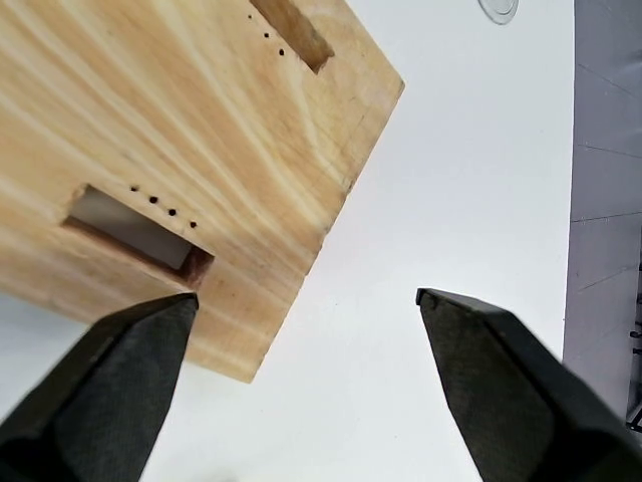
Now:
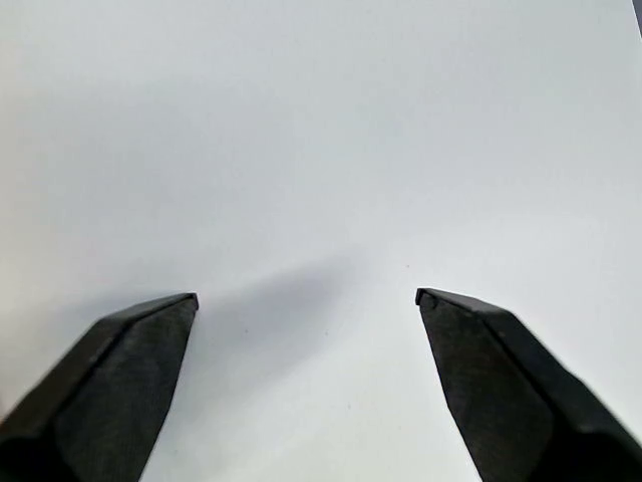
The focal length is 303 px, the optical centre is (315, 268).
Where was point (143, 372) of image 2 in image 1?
on the gripper
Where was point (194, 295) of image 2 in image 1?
on the gripper
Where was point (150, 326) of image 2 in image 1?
on the gripper
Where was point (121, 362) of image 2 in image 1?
on the gripper
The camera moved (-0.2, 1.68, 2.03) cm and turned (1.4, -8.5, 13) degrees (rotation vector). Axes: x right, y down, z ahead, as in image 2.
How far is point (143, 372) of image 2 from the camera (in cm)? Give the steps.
In image 1: it moves with the camera, so can't triangulate
Depth by eye ≈ 7.2 cm
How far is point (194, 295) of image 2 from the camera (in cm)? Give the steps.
In image 1: it moves with the camera, so can't triangulate
Depth by eye ≈ 10.3 cm
